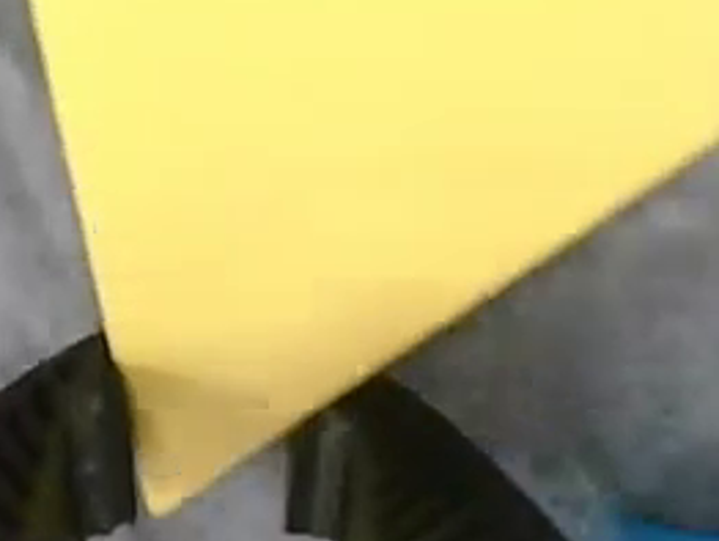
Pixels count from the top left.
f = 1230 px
Q1. In this picture, how far from the camera is the yellow triangle near <445, 78>?
a) 5 cm
b) 9 cm
A1. b) 9 cm

Q2. What depth does the camera see the point at <72, 163> at?
a) 10 cm
b) 21 cm
c) 14 cm
A2. a) 10 cm

Q3. Report the depth value at the point at <34, 17>.
a) 5 cm
b) 10 cm
A3. b) 10 cm

Q4. How far would I have to move to get from the yellow triangle near <445, 78> to the point at <26, 457> in a straight line?
a) 22 cm
b) 2 cm
c) 10 cm
d) 5 cm
A4. d) 5 cm

Q5. Please determine how far apart the point at <437, 449> and the point at <657, 333> are.
a) 2 cm
b) 4 cm
c) 8 cm
d) 16 cm
A5. a) 2 cm

